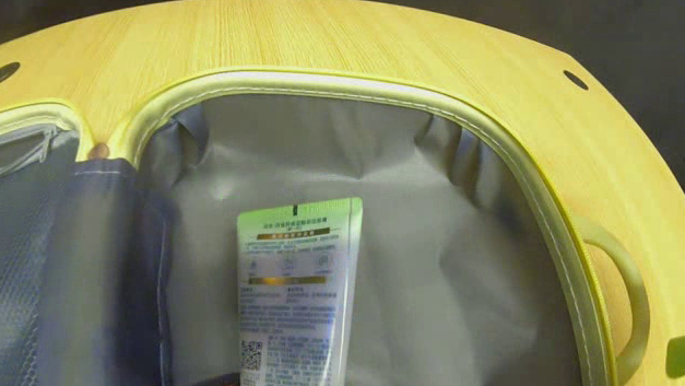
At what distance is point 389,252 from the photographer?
0.637 ft

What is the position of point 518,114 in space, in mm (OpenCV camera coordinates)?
(186, -100, 328)

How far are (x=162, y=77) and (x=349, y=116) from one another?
0.614 ft

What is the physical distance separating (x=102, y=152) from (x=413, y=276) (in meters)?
0.18

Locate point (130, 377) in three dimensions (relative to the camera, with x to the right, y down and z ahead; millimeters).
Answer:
(-74, 72, 90)

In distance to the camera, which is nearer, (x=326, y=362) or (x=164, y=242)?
(x=326, y=362)

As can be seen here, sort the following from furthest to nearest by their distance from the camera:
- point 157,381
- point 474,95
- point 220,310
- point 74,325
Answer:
point 474,95 > point 220,310 > point 157,381 > point 74,325

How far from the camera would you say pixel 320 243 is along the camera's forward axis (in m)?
0.12

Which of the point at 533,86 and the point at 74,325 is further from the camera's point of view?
the point at 533,86

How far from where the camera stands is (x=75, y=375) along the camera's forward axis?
0.239 feet

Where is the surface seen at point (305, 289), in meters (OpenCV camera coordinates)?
(-0.013, 0.039, 0.121)

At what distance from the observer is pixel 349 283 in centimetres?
12.0

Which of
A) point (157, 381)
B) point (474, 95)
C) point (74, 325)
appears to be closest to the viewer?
point (74, 325)

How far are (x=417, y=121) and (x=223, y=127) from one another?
0.11m

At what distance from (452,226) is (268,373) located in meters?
0.15

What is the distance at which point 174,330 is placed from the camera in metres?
0.14

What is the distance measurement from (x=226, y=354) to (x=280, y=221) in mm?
78

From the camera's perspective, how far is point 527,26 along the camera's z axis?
514 millimetres

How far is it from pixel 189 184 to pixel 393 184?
0.401ft

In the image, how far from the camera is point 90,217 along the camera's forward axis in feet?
0.35

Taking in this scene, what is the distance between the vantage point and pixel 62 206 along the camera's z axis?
0.352ft

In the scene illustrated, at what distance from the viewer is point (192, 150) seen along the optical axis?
179 mm

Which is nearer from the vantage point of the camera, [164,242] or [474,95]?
[164,242]
